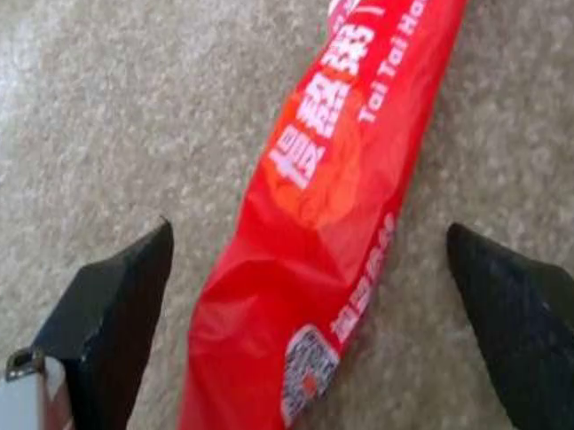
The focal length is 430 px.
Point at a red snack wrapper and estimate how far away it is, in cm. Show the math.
Position in the image: (287, 291)
Edge pixels: (249, 188), (388, 247)
Size in pixels = sqrt((388 - 249)**2 + (247 - 188)**2) = 151 px
Actual size ~ 4.3 cm
Depth = focal length * actual size / size in pixels = 430 * 4.3 / 151 = 12.2 cm
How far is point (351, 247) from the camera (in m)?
0.121
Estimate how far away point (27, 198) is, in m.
0.273
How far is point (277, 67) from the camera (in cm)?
21.9
